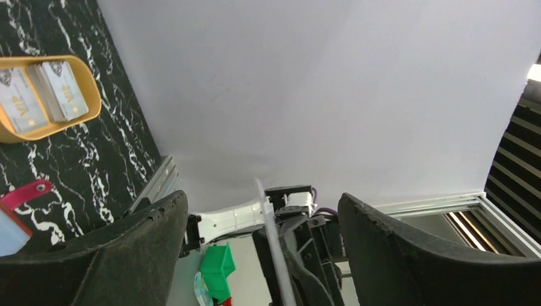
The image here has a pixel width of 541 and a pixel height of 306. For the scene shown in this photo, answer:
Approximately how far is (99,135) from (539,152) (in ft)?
8.693

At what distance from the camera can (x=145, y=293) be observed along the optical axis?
9.5 centimetres

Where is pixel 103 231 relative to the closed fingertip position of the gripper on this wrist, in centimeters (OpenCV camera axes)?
(-4.6, 0.5, -6.8)

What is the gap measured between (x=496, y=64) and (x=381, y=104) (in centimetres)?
27.4

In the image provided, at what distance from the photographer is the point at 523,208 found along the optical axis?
2061mm

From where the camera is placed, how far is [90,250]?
6.5 centimetres

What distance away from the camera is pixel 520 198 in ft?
6.844

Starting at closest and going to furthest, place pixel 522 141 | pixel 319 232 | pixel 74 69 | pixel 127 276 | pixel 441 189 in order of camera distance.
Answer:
pixel 127 276 < pixel 319 232 < pixel 74 69 < pixel 441 189 < pixel 522 141

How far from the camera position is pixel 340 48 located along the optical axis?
648 mm

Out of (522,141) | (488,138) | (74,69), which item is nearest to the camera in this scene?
(74,69)

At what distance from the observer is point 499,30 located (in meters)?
0.613

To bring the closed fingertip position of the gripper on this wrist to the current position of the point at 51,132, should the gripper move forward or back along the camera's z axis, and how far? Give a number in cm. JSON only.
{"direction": "forward", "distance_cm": 22.9}

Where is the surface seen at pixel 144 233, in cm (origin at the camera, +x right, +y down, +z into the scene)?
(-4.1, 2.7, 9.3)

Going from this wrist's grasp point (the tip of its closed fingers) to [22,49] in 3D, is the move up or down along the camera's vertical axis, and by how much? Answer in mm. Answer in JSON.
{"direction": "up", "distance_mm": 174}

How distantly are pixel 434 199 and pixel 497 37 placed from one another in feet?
1.552

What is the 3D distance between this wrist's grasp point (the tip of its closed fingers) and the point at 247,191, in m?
0.732

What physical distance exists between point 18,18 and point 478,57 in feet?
2.952

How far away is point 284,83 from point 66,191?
0.508 metres

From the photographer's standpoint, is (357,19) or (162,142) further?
(162,142)

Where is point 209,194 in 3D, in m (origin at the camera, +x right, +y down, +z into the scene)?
(-0.179, 0.123, 0.884)

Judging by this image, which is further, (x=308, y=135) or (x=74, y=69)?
(x=308, y=135)

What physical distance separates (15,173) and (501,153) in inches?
118.81

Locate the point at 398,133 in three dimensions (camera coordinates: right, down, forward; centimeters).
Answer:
(36.3, -6.1, 75.1)

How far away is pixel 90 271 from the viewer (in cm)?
6.5

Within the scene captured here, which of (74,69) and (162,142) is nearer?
(74,69)

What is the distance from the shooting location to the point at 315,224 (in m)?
0.294

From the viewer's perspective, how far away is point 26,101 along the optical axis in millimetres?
387
